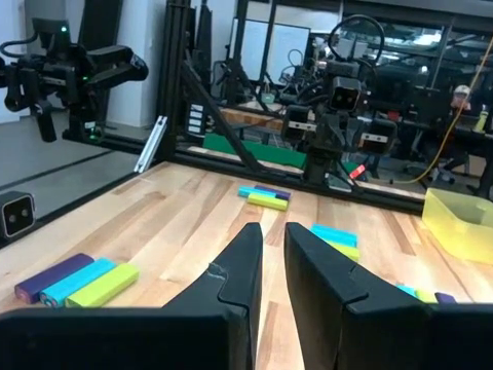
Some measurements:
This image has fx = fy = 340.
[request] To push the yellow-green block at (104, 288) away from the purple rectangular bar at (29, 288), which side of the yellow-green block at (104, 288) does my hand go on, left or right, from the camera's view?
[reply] left
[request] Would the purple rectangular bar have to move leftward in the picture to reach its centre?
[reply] no
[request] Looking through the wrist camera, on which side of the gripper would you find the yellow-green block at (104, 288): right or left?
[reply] left
